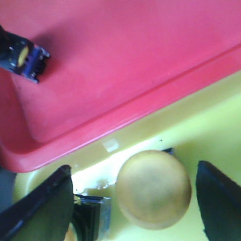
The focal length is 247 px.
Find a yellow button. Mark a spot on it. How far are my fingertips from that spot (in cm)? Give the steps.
Where the fingertips would meet: pixel (139, 182), depth: about 11.7 cm
Yellow button: pixel (153, 188), depth: about 12.1 cm
Ahead = object depth - fingertip depth = 12.1 - 11.7 = 0.4 cm
Right of the fingertips: about 0.7 cm
Down from the fingertips: about 0.4 cm
Total distance = sqrt(ahead^2 + right^2 + down^2) = sqrt(0.4^2 + 0.7^2 + 0.4^2) = 0.9 cm
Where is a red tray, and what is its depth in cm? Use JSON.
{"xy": [125, 65], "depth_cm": 21.4}
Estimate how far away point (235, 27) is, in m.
0.199
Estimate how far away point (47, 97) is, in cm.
22.4
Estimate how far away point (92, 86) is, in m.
0.217
